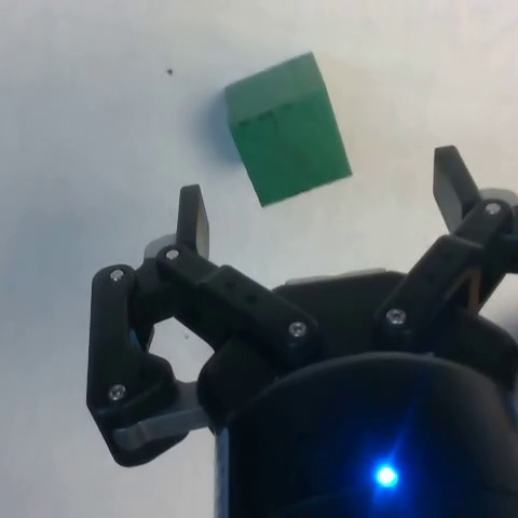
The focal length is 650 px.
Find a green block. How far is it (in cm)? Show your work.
Pixel: (290, 128)
Edges: (237, 147), (333, 112)
Apparent size = √((333 - 237)² + (147 - 112)²) = 102 px
Real size ≈ 4.6 cm
Distance from the camera = focal length · real size / apparent size = 650 · 4.6 / 102 = 29.3 cm
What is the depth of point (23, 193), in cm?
38.6
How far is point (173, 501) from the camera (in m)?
0.56
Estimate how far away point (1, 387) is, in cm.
47.7
